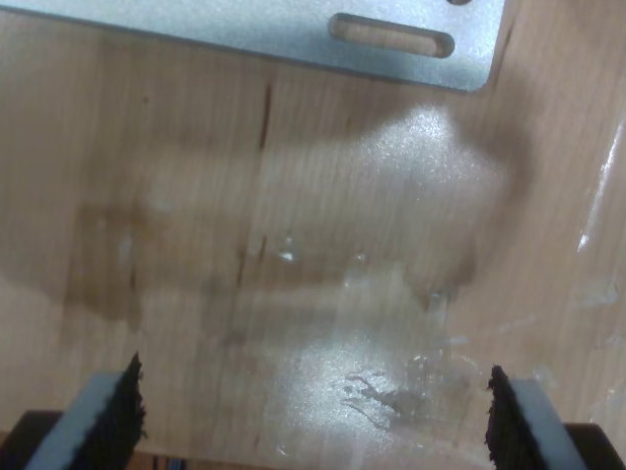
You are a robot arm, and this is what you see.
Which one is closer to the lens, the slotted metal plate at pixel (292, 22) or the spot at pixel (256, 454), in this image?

the slotted metal plate at pixel (292, 22)

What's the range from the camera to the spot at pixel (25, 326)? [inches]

approx. 6.7 in

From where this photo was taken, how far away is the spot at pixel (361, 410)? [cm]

approx. 18.1 cm

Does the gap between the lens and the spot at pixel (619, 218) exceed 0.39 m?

no

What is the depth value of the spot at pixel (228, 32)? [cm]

approx. 15.2 cm

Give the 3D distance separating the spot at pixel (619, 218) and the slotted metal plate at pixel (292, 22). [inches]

approx. 4.1 in

